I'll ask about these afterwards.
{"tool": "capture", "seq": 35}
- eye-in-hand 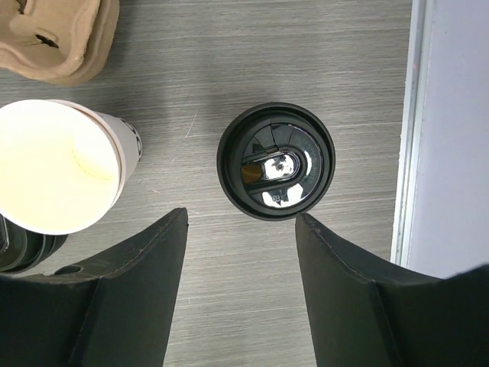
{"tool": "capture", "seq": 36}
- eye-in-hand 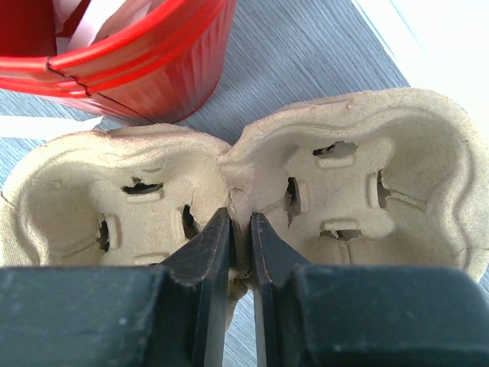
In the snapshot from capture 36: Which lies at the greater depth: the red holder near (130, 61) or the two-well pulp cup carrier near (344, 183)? The two-well pulp cup carrier
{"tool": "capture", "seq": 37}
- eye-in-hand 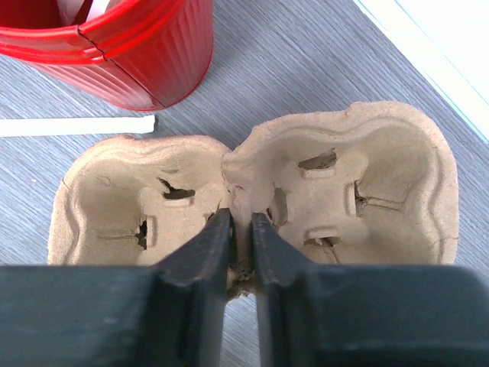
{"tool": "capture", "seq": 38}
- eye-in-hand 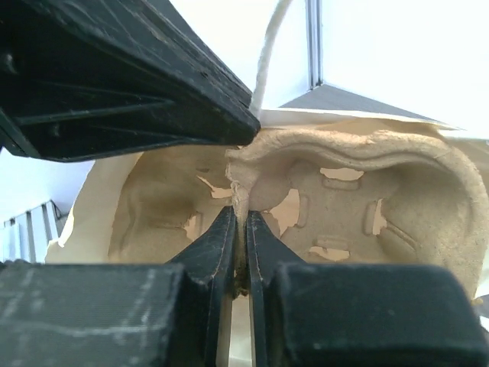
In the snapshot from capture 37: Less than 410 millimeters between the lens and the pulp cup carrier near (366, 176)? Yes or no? Yes
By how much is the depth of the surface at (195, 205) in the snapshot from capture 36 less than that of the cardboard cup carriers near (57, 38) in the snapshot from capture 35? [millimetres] 85 millimeters
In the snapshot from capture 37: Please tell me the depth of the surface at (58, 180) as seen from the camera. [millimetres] 225 millimeters
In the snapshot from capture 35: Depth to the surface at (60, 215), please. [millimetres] 218 millimeters
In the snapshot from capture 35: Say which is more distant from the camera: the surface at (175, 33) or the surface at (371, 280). The surface at (175, 33)
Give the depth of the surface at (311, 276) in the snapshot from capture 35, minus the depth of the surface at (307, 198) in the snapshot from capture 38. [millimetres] -56 millimeters
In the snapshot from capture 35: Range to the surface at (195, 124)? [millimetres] 317 millimeters
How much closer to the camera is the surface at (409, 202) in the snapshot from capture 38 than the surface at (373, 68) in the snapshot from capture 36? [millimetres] 69 millimeters
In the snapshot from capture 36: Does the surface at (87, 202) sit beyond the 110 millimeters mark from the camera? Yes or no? Yes
